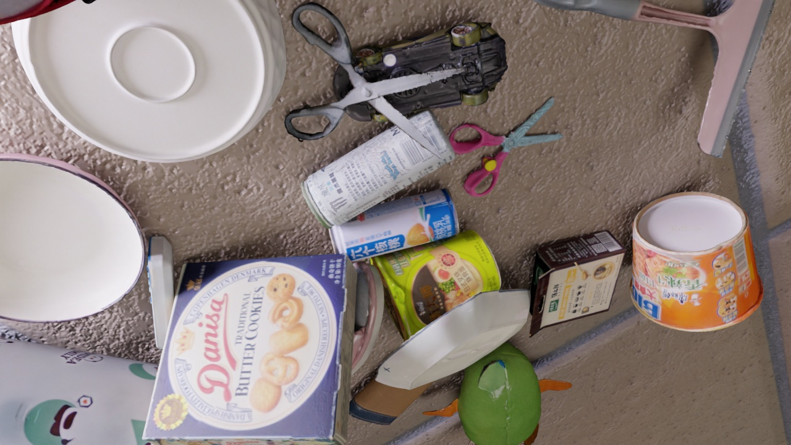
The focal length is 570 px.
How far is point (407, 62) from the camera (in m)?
0.490
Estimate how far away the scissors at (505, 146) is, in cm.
59.7
